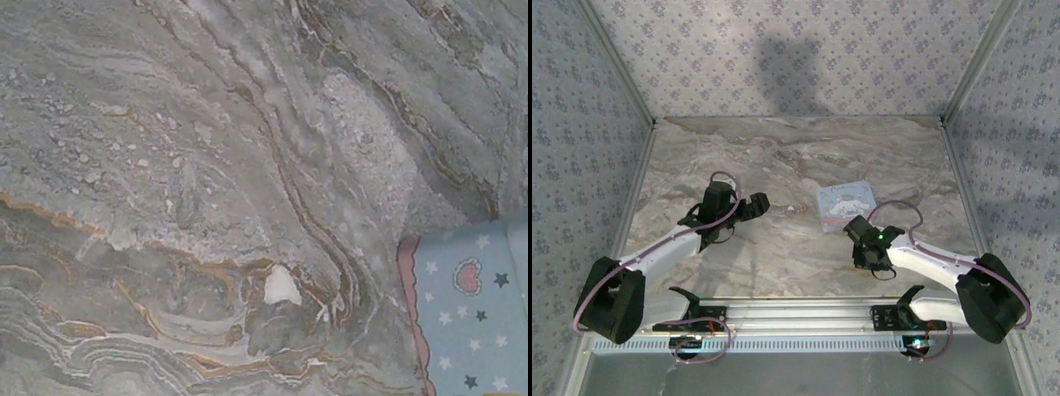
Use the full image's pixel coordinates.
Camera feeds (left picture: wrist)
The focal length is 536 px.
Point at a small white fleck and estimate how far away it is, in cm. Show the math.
Pixel: (282, 286)
Endpoints: (283, 266), (283, 300)
Apparent size = 300 - 266 = 34 px
Physical size: about 1.5 cm
Depth = focal length * physical size / apparent size = 536 * 1.5 / 34 = 23.6 cm
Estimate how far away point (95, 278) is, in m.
0.19
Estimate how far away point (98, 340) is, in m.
0.19
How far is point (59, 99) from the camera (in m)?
0.20
